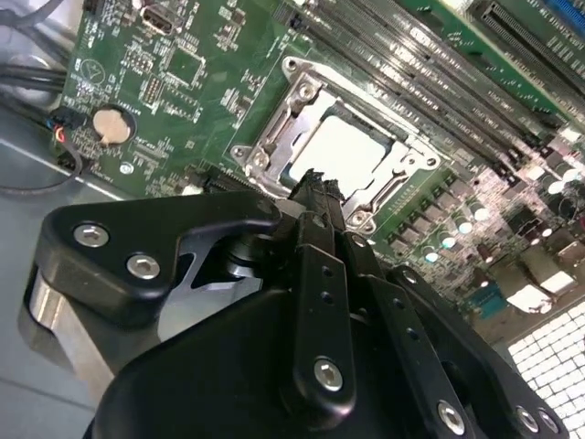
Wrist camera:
Query: distance from the point at x=382, y=54 to the point at x=496, y=143 (centimetres)?
Result: Approx. 8.0cm
Query: distance from camera to the point at x=382, y=54 (centimetres)?
Result: Approx. 17.2cm
Query: Camera-to-point at x=576, y=234 range (centimetres)?
Result: Approx. 21.3cm
